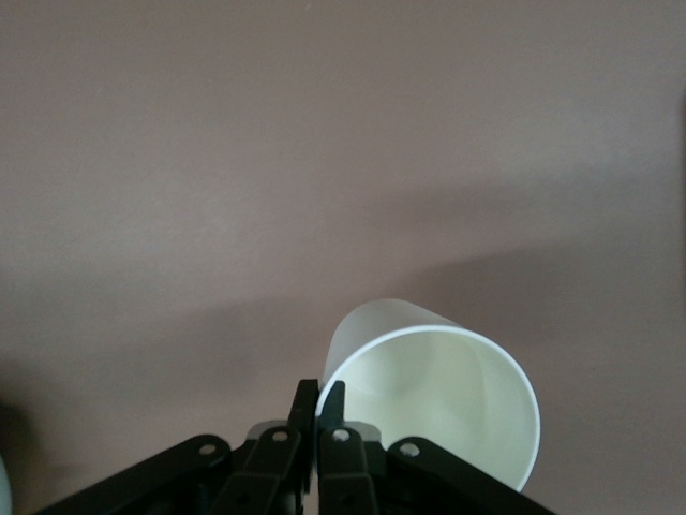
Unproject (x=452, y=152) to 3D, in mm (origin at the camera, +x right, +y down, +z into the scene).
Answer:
(85, -87, 330)

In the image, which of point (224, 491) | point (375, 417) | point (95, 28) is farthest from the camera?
point (95, 28)

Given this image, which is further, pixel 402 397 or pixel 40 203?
pixel 40 203

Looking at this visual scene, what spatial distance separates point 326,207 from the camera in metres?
0.334

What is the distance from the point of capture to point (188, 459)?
10.5 cm

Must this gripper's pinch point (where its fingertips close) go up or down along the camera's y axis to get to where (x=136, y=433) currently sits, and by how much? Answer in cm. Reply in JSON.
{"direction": "down", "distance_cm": 8.6}

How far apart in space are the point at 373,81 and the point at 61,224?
27.6 cm

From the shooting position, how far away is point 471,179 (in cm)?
33.2

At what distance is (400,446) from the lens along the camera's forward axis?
112 mm

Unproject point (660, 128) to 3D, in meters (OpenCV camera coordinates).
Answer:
(0.250, -0.107, 0.328)

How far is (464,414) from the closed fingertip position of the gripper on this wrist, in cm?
6.8

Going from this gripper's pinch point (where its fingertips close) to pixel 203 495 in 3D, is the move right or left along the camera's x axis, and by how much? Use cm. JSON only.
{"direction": "left", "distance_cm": 2.7}

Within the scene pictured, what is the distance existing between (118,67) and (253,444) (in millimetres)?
325

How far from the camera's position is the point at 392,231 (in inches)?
13.24

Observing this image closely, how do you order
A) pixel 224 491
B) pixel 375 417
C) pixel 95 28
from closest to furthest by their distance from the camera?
1. pixel 224 491
2. pixel 375 417
3. pixel 95 28

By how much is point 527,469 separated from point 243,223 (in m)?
0.264

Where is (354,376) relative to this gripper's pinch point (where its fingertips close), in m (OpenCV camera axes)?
(0.015, -0.001, 0.058)

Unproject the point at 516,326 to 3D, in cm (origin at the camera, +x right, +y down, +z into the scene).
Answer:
(14.1, 5.4, 34.5)

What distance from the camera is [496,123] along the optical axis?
32.7cm

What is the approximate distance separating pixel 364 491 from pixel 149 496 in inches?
1.91

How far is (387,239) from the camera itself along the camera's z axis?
33.7 centimetres

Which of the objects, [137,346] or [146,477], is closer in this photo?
[146,477]

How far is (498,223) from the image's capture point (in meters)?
0.336

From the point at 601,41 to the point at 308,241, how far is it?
10.95 inches

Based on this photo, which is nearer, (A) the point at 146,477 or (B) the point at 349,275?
(A) the point at 146,477

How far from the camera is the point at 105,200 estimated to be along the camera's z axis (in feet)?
1.091

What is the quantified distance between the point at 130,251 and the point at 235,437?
7.06 inches
